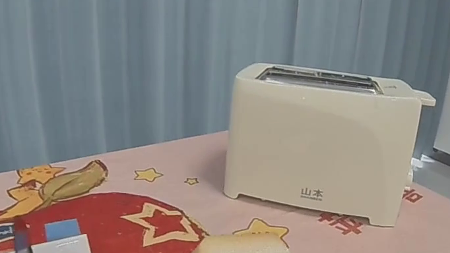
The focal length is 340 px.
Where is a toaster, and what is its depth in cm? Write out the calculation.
Pixel: (315, 139)
Edges: (229, 122), (411, 157)
Apparent size = √((411 − 229)² + (157 − 122)²) = 185 px
Physical size ≈ 21.7 cm
Depth = focal length × physical size ÷ apparent size = 340 × 21.7 ÷ 185 = 39.9 cm
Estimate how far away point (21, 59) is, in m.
0.861
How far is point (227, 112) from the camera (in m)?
1.303
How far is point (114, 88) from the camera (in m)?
1.036
